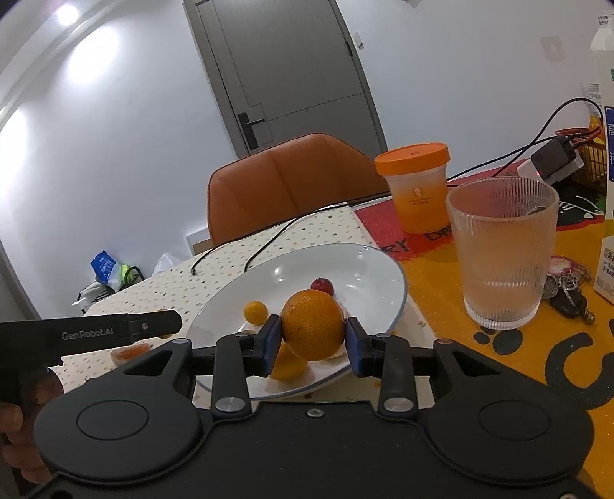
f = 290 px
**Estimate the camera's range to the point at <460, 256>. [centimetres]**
From where the picture was taken, the point at <460, 256> is about 19.4 centimetres away.

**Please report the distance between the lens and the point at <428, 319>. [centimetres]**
The point at <428, 319> appears at a camera distance of 23.3 centimetres.

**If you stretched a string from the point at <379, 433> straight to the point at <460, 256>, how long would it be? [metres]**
Measured point to point, the point at <379, 433> and the point at <460, 256> are 0.177 metres apart.

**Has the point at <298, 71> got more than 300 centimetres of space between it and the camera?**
No.

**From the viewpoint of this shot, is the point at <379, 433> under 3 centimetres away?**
No.

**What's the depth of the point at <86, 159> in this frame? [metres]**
In camera coordinates, the point at <86, 159> has a depth of 1.486 metres.

